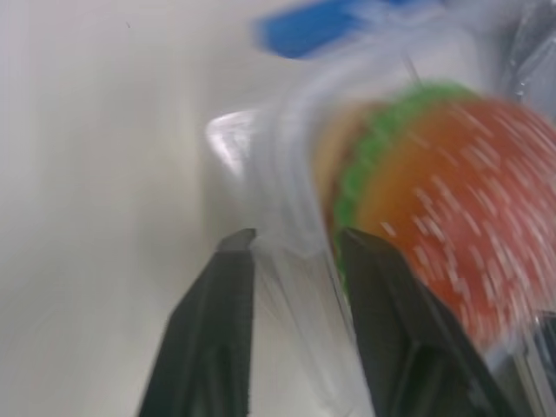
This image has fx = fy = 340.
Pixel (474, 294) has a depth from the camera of 3.8 in.
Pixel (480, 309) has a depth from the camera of 3.8 in.
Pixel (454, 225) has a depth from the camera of 3.9 in.
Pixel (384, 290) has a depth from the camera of 2.7 in.
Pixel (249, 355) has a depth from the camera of 2.8 in.
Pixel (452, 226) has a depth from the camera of 3.9 in.
